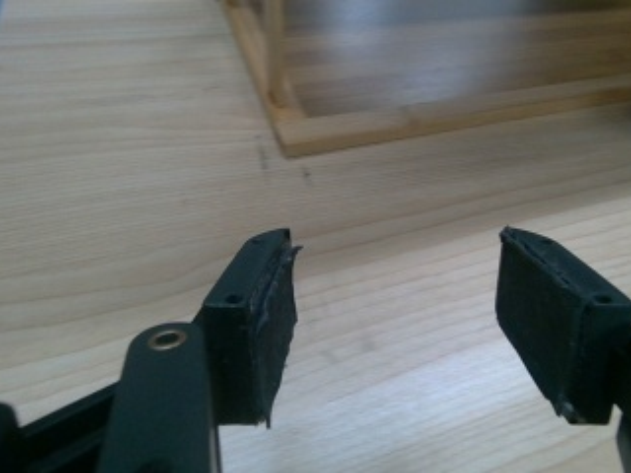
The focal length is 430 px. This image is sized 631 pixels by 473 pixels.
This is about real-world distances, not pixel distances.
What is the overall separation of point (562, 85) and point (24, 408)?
0.35 metres

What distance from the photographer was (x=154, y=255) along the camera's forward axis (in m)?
0.19

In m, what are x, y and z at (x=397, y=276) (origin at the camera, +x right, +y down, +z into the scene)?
(0.037, 0.018, 0.192)

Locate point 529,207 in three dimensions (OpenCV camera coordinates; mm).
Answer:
(116, -16, 223)

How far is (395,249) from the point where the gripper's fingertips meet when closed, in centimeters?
9.3

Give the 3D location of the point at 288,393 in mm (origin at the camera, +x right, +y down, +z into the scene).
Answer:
(-9, 57, 157)

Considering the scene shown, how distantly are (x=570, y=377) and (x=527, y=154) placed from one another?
0.704 ft

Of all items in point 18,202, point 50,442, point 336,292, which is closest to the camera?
point 50,442

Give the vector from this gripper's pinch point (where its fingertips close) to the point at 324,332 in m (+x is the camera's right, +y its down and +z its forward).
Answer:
(-0.015, 0.037, 0.063)

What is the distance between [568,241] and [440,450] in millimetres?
130

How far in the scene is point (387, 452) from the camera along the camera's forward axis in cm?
14.5

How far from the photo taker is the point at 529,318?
8.4 cm

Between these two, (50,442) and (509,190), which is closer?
(50,442)

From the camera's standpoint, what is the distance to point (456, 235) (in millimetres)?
208

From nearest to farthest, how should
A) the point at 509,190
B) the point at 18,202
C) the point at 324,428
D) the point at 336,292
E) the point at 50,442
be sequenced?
the point at 50,442, the point at 324,428, the point at 336,292, the point at 18,202, the point at 509,190

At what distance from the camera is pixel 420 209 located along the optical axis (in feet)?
0.72

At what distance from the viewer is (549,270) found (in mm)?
78

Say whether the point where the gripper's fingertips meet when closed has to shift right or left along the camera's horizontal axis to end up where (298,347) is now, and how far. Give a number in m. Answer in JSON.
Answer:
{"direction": "left", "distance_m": 0.026}

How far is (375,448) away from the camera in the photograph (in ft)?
0.48

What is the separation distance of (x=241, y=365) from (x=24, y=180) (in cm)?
20.2

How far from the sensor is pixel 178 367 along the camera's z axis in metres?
0.06

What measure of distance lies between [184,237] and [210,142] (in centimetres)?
6.7

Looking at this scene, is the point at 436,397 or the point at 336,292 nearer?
the point at 436,397

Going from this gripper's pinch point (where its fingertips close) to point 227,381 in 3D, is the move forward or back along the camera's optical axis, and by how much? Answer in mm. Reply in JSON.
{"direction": "back", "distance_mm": 36}

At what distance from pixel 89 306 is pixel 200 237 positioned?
5.2 cm

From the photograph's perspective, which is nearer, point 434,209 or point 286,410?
point 286,410

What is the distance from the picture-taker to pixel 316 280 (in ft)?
0.62
